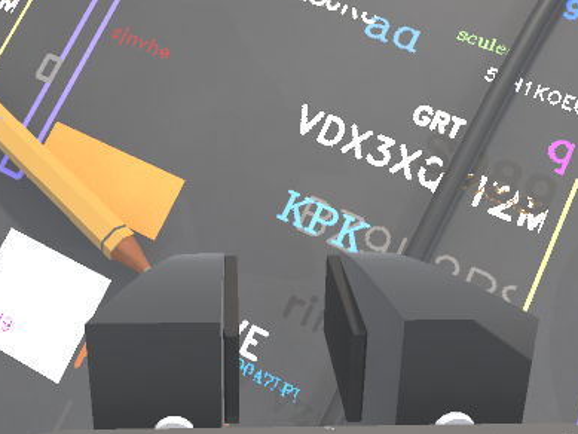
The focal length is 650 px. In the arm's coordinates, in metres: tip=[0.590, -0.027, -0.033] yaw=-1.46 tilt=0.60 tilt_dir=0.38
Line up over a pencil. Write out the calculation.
Pencil: pixel (15, 140)
Going straight down, the gripper lands at: (291, 301)
Offset right in the picture: about -0.069 m
Offset up in the picture: about 0.042 m
Picture right, in the arm's axes = (cos(yaw), sin(yaw)) = (cos(-1.46), sin(-1.46)) = (0.111, -0.994)
Picture up, in the arm's axes = (-sin(yaw), cos(yaw)) = (0.994, 0.111)
Move = offset right * picture right + offset up * picture up = -0.069 * (0.111, -0.994) + 0.042 * (0.994, 0.111) = (0.034, 0.073) m
New position = tip + move = (0.590, -0.027) + (0.034, 0.073) = (0.624, 0.046) m
Length of the move = sqrt(0.034^2 + 0.073^2) = 0.081 m
Lined up before moving (within 0.02 m)? 0.081 >= 0.02, so no
